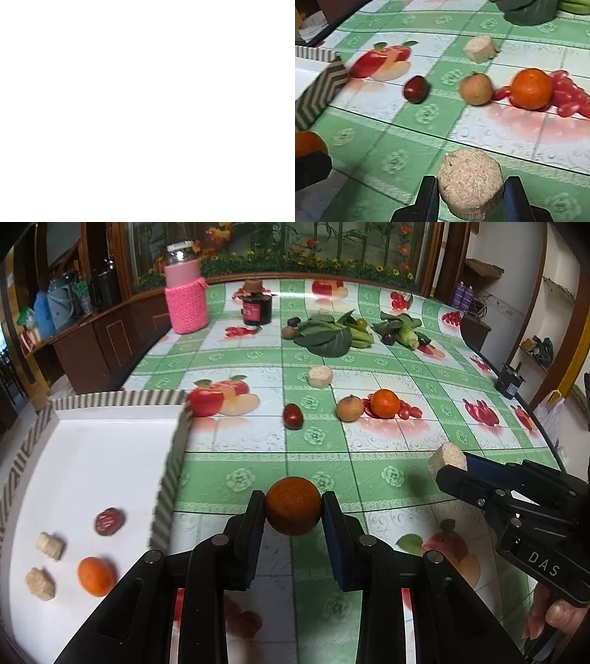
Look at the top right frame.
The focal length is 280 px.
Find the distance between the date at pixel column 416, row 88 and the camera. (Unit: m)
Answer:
0.247 meters
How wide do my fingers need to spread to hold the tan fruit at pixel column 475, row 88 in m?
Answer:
0.027 meters
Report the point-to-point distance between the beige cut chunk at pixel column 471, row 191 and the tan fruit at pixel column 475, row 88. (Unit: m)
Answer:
0.118 meters
